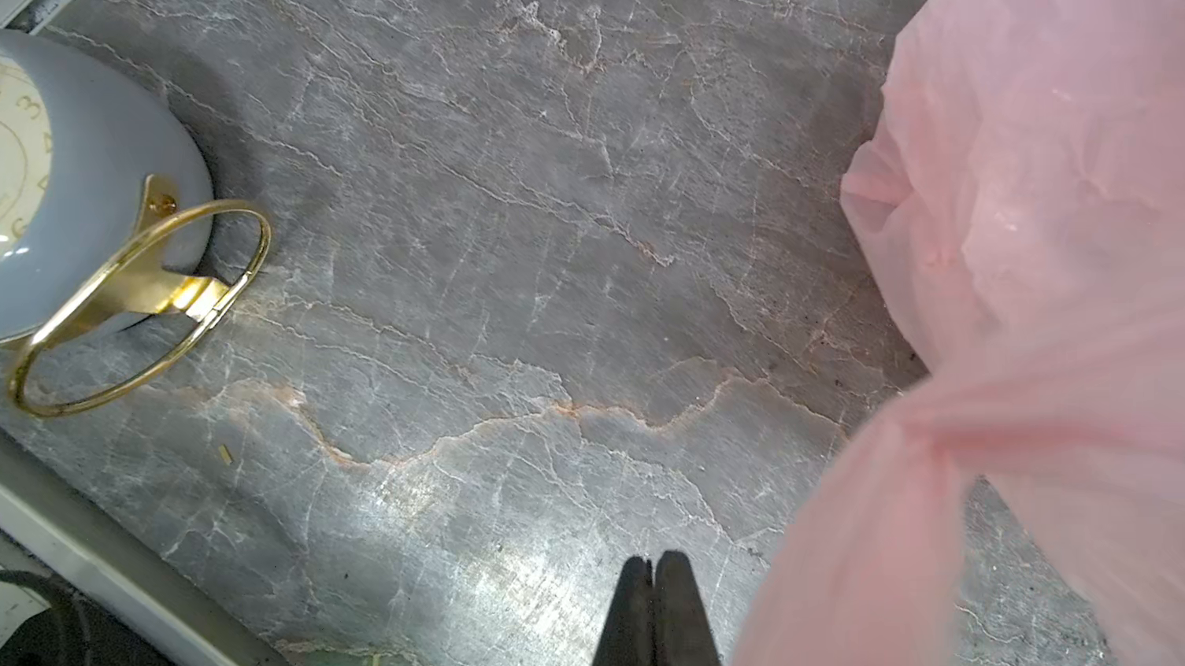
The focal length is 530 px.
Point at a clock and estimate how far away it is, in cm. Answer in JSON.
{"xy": [56, 183], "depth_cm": 14.2}
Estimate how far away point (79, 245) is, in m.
0.15
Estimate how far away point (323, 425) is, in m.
0.19
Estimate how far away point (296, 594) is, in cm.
18.5
